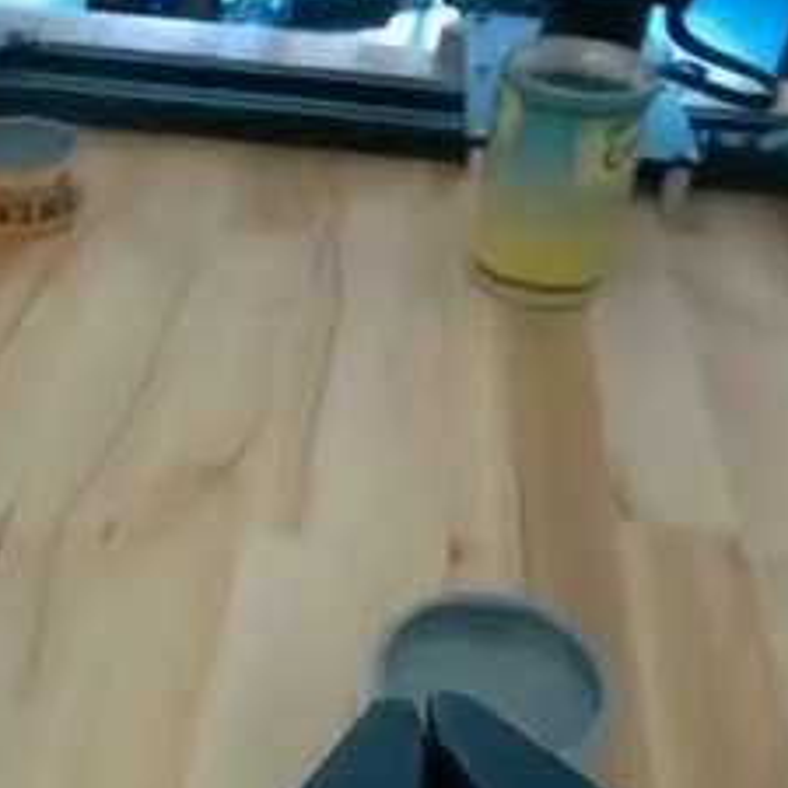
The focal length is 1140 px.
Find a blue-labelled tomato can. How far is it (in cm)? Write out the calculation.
Pixel: (576, 82)
Edges: (533, 302), (585, 41)
Apparent size = √((585 − 533)² + (302 − 41)²) = 266 px
Physical size ≈ 11.0 cm
Distance = focal length × physical size / apparent size = 1140 × 11.0 / 266 = 47.1 cm
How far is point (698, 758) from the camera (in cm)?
33.2
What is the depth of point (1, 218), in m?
0.536
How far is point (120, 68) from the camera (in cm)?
66.0
